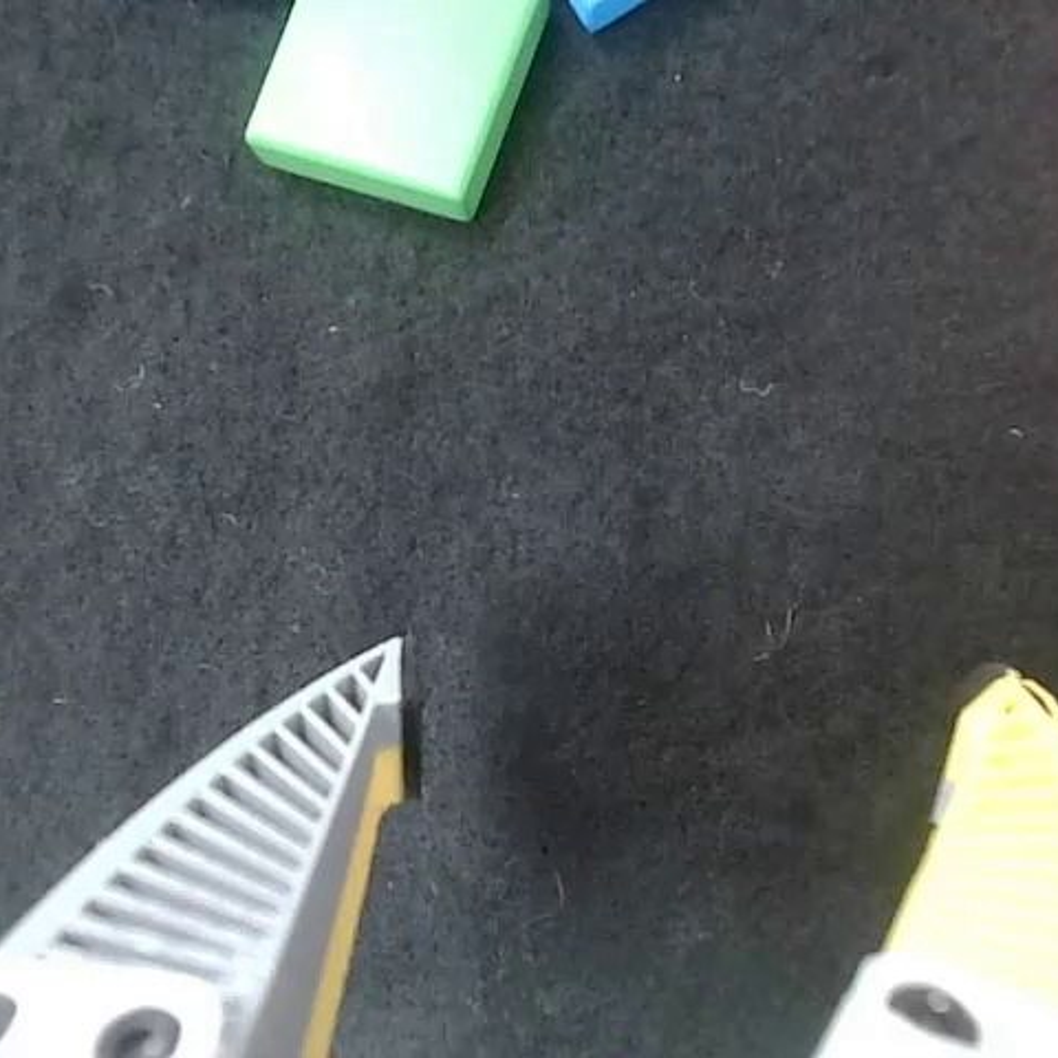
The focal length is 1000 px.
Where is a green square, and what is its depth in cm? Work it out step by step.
Location: (402, 89)
Edge pixels: (277, 44), (512, 114)
Size in the image = sqrt((512 - 277)^2 + (114 - 44)^2) = 245 px
True size: about 3.6 cm
Distance = focal length * true size / size in the image = 1000 * 3.6 / 245 = 14.7 cm
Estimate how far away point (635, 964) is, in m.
0.130
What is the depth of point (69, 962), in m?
0.079
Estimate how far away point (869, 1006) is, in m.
0.070
